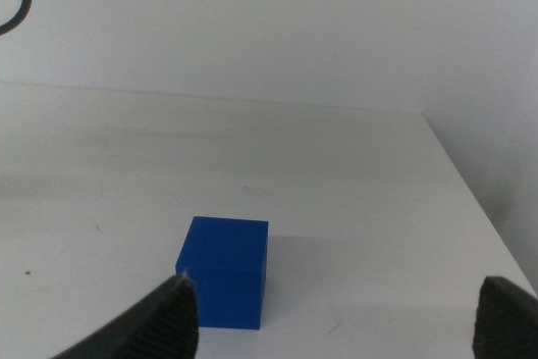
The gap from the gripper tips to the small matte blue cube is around 7 inches.
